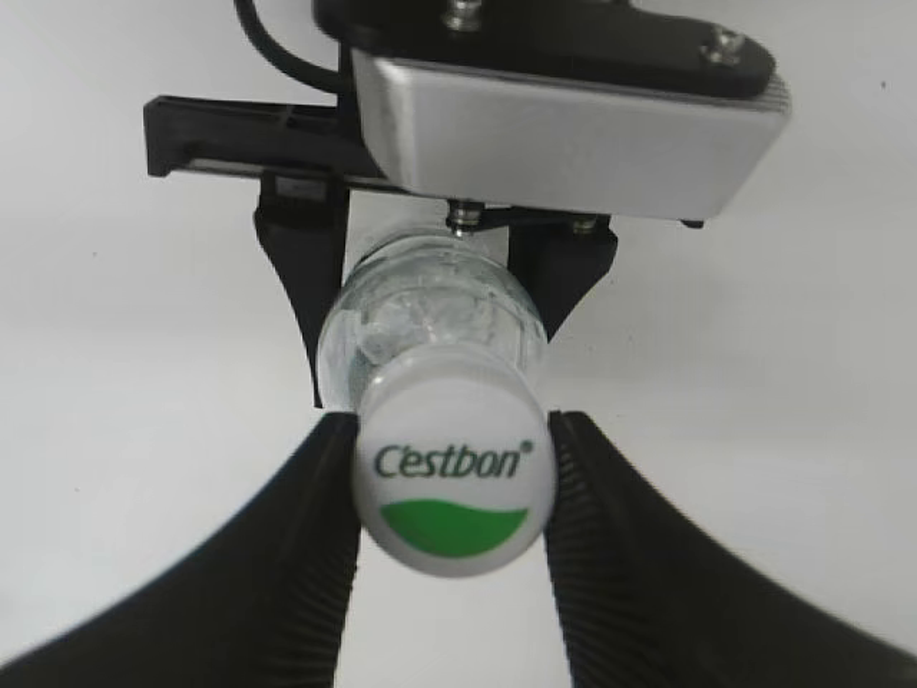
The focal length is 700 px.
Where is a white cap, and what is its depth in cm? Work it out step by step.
Pixel: (453, 462)
Endpoints: (354, 461), (553, 461)
Apparent span = 553 - 354 = 199 px
True span ≈ 3.0 cm
Depth = focal length · true span / apparent span = 700 · 3.0 / 199 = 10.6 cm
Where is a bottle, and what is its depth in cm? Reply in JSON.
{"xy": [434, 486], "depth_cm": 10.5}
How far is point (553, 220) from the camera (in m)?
0.208
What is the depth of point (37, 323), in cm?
26.8
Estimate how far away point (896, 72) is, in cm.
27.7
